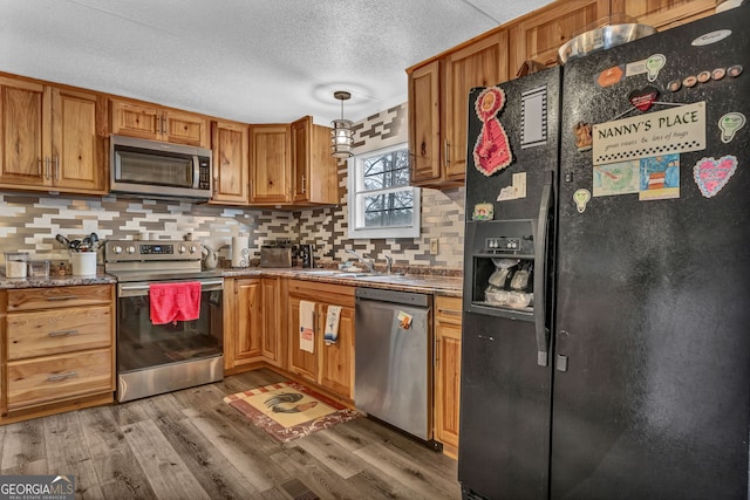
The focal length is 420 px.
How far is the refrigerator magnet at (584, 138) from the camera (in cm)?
146.3
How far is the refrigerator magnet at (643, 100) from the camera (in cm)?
132.0
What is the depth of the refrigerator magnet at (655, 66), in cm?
130.4
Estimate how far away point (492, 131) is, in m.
1.770
